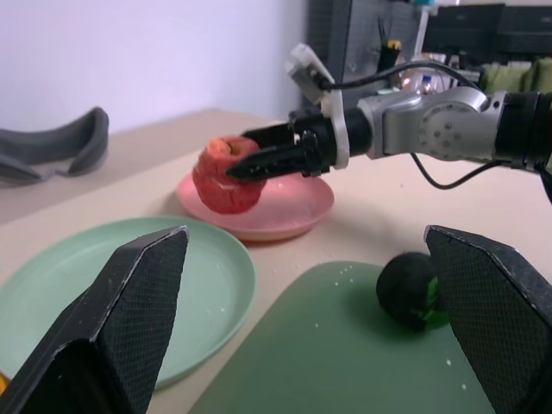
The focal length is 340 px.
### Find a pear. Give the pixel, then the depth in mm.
not in frame

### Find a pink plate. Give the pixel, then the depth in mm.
285,208, 417 mm

